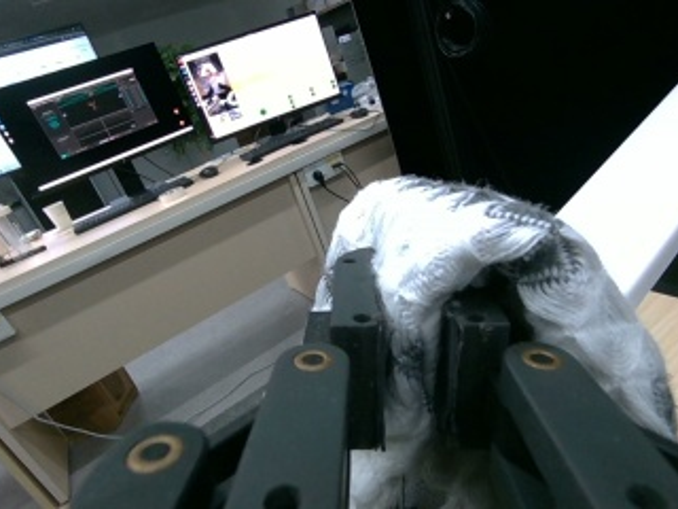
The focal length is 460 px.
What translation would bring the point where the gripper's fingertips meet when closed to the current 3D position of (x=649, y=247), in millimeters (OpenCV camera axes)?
(65, -10, 2)

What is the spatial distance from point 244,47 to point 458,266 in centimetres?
200.9

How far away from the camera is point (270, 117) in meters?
1.974

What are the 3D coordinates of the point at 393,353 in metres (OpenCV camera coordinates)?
(0.010, 0.018, 0.085)

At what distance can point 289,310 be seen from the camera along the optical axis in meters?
2.251

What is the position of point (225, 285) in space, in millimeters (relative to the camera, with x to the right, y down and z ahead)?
(-409, 112, 1697)

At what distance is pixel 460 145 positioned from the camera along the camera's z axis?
151.6 centimetres

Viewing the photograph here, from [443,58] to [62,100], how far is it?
132.1 cm

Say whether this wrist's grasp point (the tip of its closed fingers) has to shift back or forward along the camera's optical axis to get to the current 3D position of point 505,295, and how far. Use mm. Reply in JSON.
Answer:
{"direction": "back", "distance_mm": 30}

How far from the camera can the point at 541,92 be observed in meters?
1.252

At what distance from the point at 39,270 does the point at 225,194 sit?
586 mm

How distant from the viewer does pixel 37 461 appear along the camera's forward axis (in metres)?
1.518

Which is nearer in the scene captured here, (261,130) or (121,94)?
(121,94)

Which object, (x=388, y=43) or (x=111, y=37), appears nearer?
(x=388, y=43)

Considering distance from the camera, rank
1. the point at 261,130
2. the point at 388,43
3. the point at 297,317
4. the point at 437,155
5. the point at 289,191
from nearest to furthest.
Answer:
the point at 388,43 → the point at 437,155 → the point at 289,191 → the point at 261,130 → the point at 297,317

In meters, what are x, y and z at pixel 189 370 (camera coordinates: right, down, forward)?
(-0.660, 0.513, 2.073)

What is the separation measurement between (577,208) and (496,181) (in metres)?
1.460

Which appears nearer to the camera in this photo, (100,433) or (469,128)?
(469,128)

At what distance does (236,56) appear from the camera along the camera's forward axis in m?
1.862

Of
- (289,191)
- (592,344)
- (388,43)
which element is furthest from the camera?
(289,191)

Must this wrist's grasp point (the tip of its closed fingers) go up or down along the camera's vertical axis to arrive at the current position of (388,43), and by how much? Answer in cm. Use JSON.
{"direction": "up", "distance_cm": 66.4}

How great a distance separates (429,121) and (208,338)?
1.467 meters

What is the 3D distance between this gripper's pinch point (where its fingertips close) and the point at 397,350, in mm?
31

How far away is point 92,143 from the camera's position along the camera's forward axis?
1738 mm

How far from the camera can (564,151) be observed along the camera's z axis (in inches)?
50.67

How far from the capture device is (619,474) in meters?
0.048

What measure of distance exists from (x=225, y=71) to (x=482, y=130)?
105.4 cm
